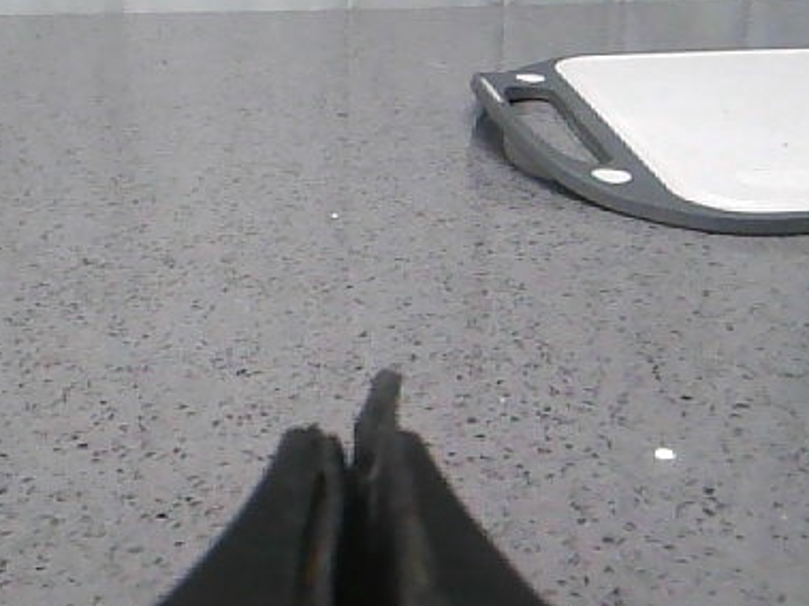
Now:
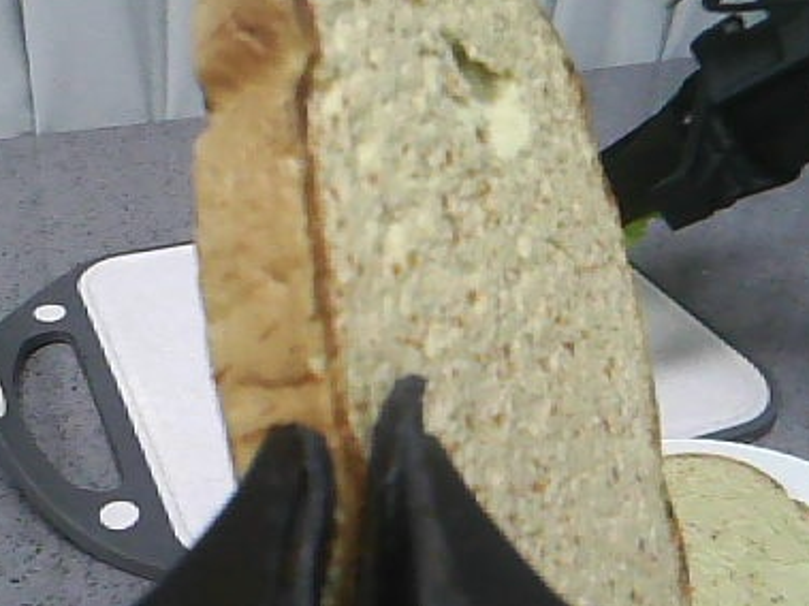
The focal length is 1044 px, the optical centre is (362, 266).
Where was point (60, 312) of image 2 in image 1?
[540, 78]
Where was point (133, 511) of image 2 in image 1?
[624, 175]
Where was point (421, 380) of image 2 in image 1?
out of view
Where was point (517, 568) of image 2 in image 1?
on the gripper
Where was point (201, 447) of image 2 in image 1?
[688, 151]
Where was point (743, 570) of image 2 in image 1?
out of view
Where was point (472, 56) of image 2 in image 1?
out of view
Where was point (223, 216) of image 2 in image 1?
out of view
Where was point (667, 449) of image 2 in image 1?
out of view
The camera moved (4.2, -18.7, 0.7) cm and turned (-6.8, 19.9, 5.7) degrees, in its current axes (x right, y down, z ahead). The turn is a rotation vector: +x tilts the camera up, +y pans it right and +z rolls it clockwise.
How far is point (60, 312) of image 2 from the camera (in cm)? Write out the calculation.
In image 1: (540, 78)
Lens distortion: small
Corrected for the turn = (540, 78) rotated by (6.8, -19.9, -5.7) degrees = (147, -55)
Parallax in y = -55 - 312 = -367 px
Pixels from centre = -55 - 266 = -321 px
Depth = (focal length · move down - pixels from centre · move ahead) / parallax = (1044 · (-18.7) - (-321) · 0.7) / (-367) = (-19522.8 - (-224.7)) / (-367) = -19298.1 / (-367) = 52.6 cm
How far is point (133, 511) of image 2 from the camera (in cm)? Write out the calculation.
In image 1: (624, 175)
Lens distortion: small
Corrected for the turn = (624, 175) rotated by (6.8, -19.9, -5.7) degrees = (241, 43)
Parallax in y = 43 - 511 = -468 px
Pixels from centre = 43 - 266 = -223 px
Depth = (focal length · move down - pixels from centre · move ahead) / parallax = (1044 · (-18.7) - (-223) · 0.7) / (-468) = (-19522.8 - (-156.1)) / (-468) = -19366.7 / (-468) = 41.4 cm
